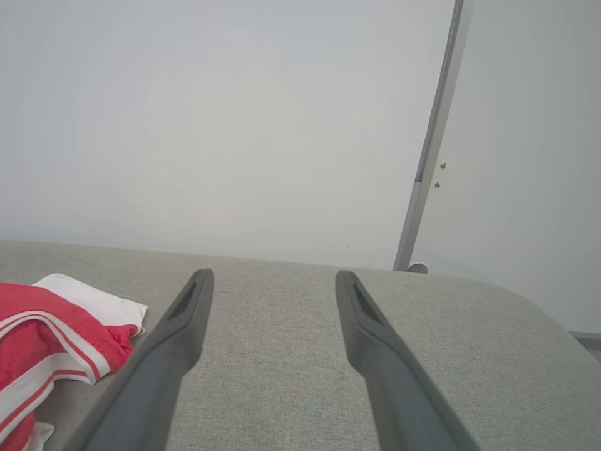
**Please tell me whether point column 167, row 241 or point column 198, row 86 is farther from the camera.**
point column 167, row 241

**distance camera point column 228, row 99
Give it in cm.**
51.1

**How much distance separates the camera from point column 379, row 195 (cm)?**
59.4

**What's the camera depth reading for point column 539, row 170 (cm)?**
65.5

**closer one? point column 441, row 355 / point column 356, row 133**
point column 441, row 355

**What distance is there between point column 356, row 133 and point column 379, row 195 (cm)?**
12.4

